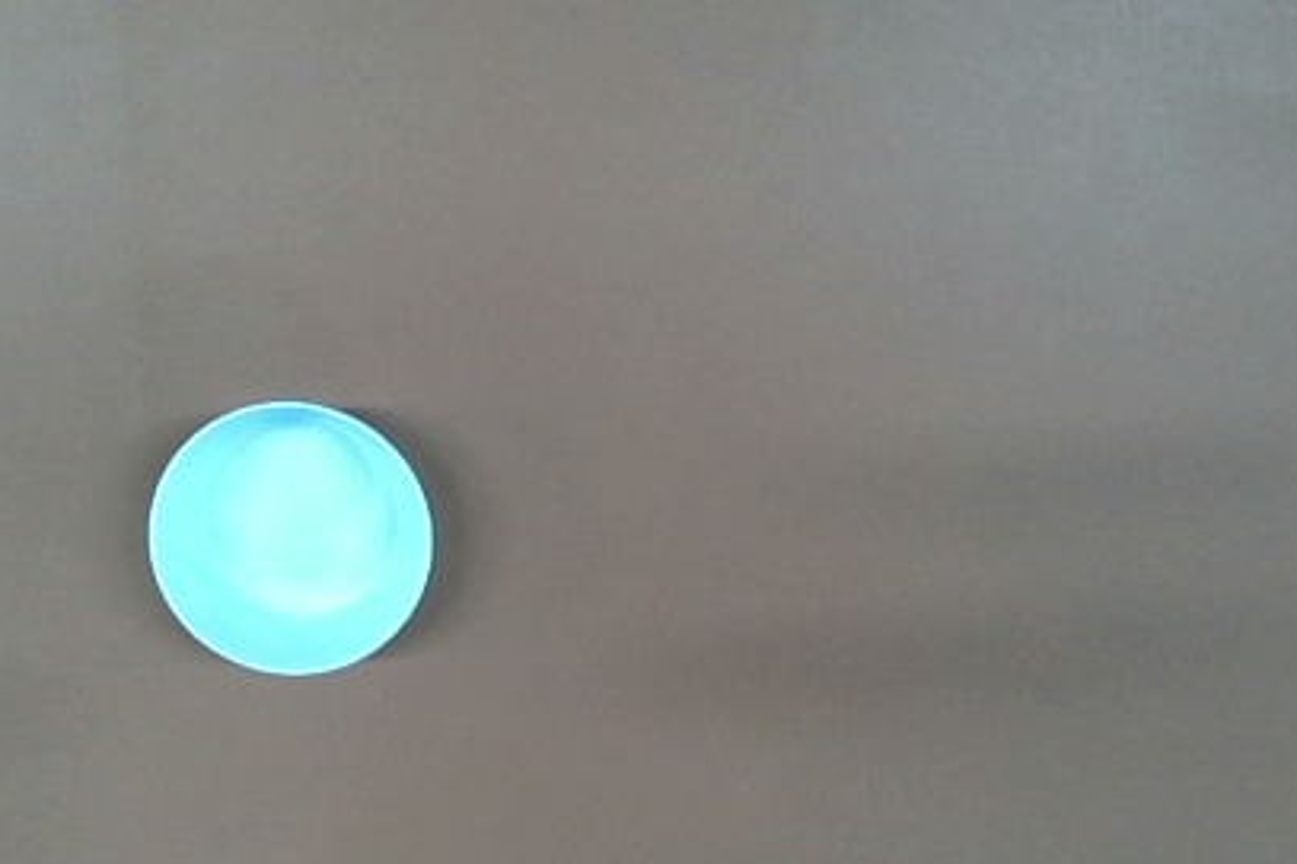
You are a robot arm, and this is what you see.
How wide is the blue bowl at pixel column 294, row 540 from the gripper's point of view? Reply in plain English.
About 12.5 centimetres across.
I want to know how far the blue bowl at pixel column 294, row 540 is from the camera. Reply in plain English.
Looks like 56.4 centimetres.
